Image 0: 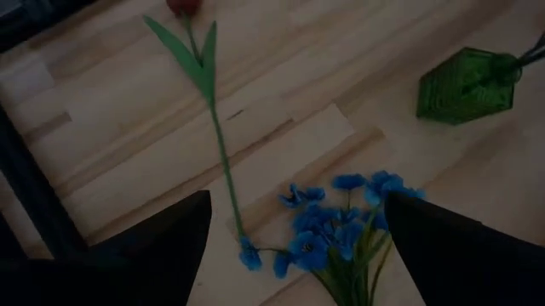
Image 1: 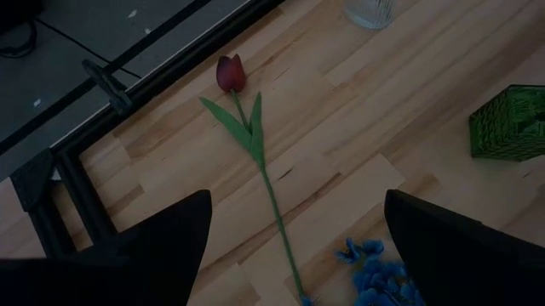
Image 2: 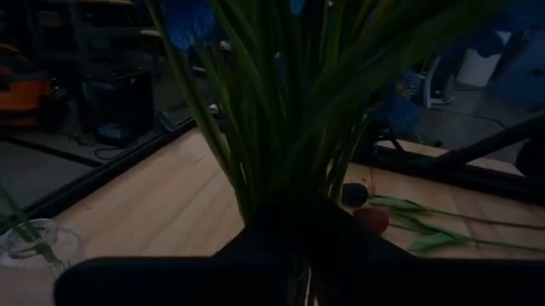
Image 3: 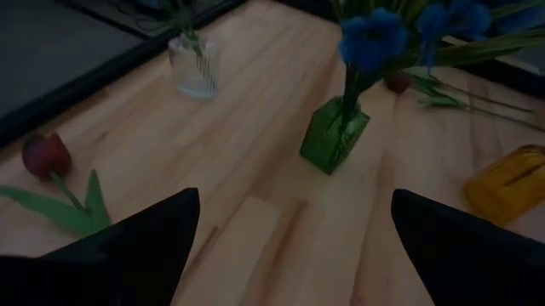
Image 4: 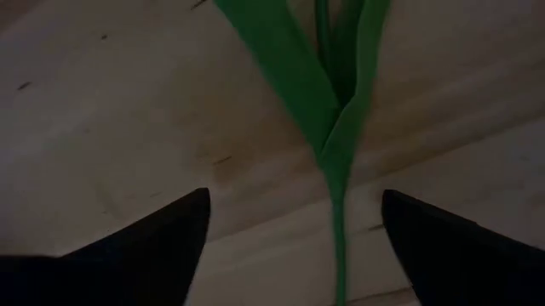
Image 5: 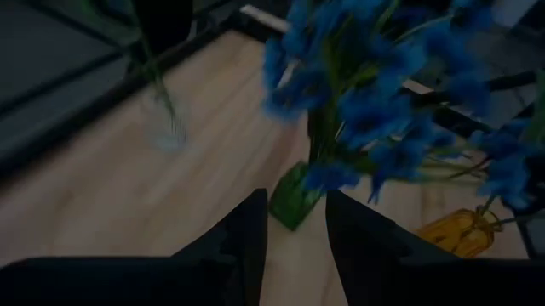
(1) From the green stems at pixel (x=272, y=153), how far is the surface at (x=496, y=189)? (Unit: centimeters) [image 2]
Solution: 58.9 cm
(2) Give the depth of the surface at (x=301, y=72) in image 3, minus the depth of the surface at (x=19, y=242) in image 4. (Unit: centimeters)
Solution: 35.3 cm
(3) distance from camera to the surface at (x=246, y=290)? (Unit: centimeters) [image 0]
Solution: 28.8 cm
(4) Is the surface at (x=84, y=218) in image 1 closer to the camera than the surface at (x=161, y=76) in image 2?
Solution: yes
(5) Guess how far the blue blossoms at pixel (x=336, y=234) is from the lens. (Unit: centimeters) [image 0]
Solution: 27.3 cm
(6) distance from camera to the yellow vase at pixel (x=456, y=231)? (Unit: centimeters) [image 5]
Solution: 36.3 cm
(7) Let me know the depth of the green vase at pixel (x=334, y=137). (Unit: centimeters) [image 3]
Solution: 31.8 cm
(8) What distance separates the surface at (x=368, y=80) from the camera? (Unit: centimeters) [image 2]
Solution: 7.4 cm
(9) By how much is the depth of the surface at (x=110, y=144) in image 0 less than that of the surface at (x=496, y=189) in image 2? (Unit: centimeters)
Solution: 20.8 cm
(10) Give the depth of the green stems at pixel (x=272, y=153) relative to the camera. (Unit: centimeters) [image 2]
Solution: 9.1 cm
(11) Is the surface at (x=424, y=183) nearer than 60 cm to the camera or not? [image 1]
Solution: yes
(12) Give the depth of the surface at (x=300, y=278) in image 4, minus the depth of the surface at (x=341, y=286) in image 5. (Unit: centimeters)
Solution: -21.2 cm
